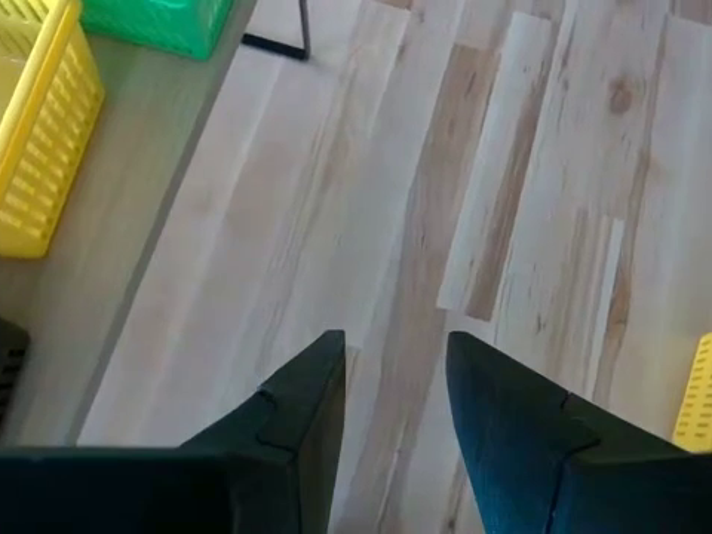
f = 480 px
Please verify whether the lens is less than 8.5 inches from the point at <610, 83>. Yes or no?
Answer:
No.
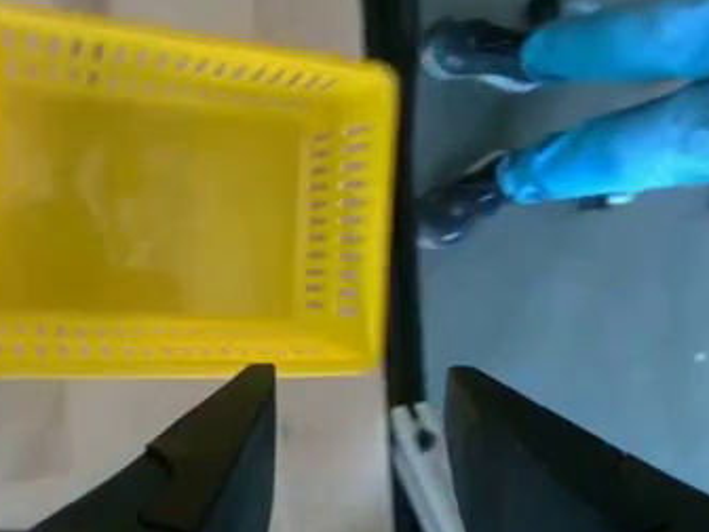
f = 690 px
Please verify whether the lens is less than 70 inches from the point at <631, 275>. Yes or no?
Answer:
Yes.
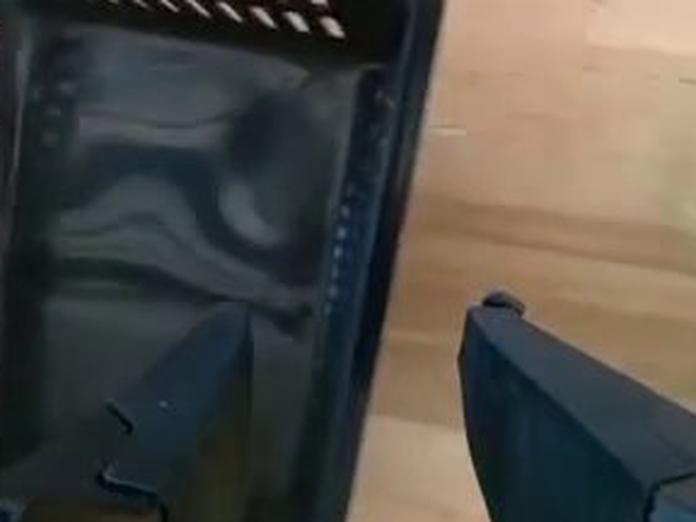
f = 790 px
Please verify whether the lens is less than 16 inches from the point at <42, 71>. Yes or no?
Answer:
Yes.
